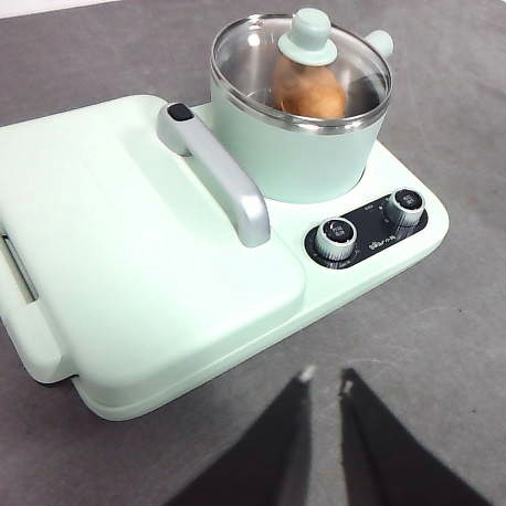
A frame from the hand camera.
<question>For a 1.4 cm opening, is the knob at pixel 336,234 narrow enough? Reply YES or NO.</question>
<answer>NO</answer>
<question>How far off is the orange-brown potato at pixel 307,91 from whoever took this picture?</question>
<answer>42.8 cm</answer>
